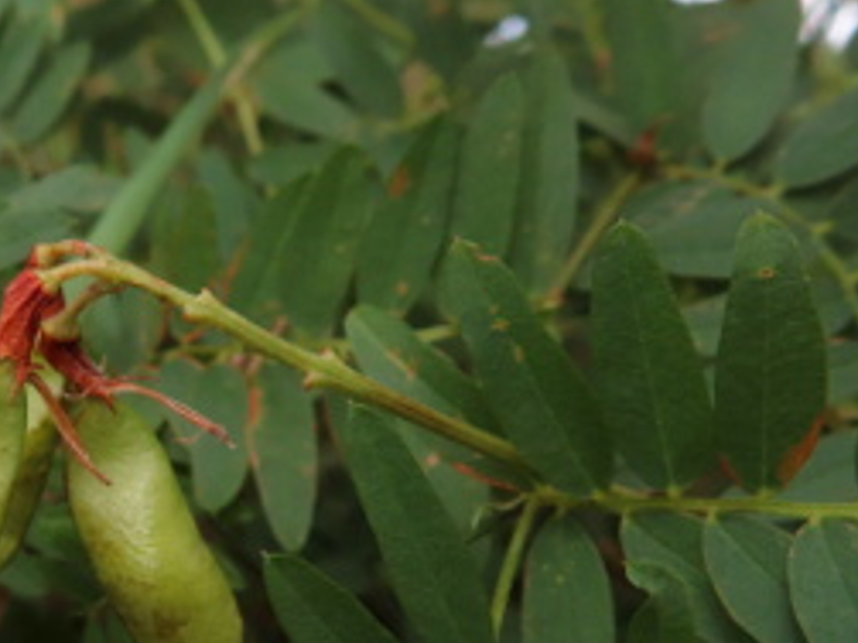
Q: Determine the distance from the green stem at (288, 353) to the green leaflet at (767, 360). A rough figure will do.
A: 40 millimetres
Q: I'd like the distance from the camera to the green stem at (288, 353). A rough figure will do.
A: 207 millimetres
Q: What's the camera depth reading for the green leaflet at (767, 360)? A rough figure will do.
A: 213 millimetres
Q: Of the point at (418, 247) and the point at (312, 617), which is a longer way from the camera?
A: the point at (418, 247)
